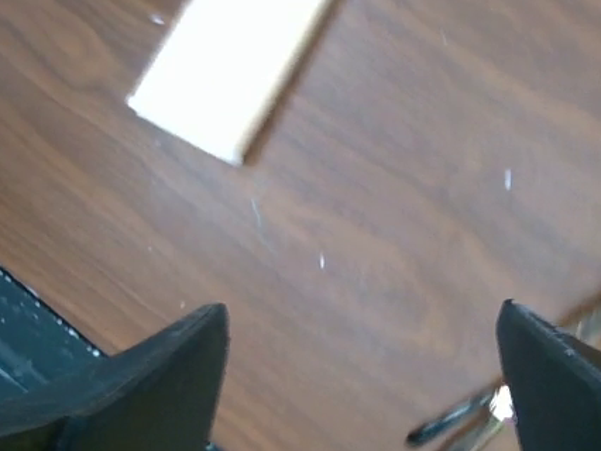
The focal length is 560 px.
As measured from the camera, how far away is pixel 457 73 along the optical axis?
0.366 m

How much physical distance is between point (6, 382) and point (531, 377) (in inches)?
17.81

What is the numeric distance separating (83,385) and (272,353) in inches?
12.73

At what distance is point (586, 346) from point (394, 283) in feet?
0.928

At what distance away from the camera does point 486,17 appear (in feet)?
1.179

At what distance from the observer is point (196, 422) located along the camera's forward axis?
122 millimetres

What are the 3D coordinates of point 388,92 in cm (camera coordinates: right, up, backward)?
(6.1, 9.1, -37.8)

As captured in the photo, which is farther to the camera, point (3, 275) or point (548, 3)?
point (3, 275)

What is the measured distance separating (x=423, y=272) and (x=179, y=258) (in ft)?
0.588

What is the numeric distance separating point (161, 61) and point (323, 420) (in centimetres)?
28.0

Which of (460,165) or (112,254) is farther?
(112,254)

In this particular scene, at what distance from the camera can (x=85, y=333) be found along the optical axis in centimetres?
44.5

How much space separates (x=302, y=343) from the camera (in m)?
0.402

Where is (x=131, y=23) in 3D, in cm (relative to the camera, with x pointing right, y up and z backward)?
(-12.1, 14.7, -42.3)

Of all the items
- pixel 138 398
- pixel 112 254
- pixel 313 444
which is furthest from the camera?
pixel 112 254

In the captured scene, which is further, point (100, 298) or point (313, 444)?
point (100, 298)

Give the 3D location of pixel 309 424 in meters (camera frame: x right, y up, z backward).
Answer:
(0.007, -0.146, -0.403)

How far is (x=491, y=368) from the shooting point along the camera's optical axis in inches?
14.47

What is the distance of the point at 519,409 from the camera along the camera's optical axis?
0.121 m

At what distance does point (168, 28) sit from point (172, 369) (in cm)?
35.8

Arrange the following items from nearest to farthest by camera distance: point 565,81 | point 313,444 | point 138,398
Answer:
point 138,398, point 565,81, point 313,444

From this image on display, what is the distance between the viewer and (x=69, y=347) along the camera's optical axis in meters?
0.446

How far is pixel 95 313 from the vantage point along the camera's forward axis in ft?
1.449
